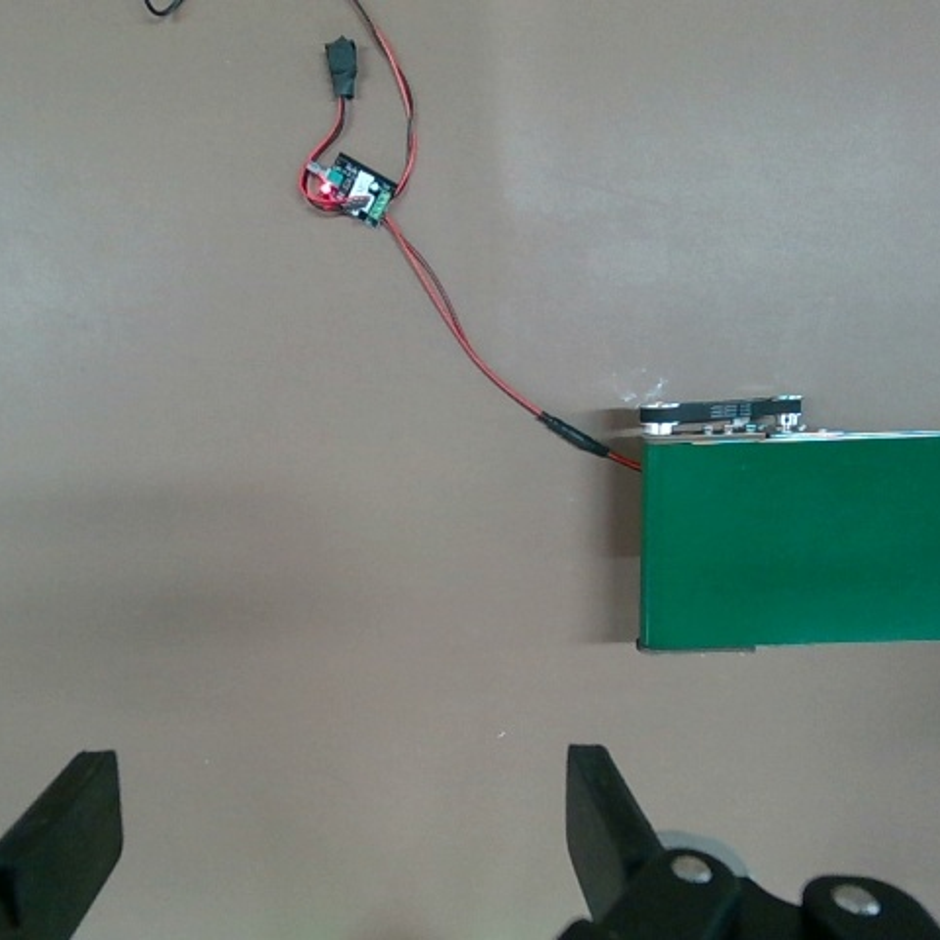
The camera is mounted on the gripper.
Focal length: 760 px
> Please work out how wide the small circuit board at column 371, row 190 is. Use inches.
1.9 inches
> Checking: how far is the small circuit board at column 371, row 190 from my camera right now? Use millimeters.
551 millimeters
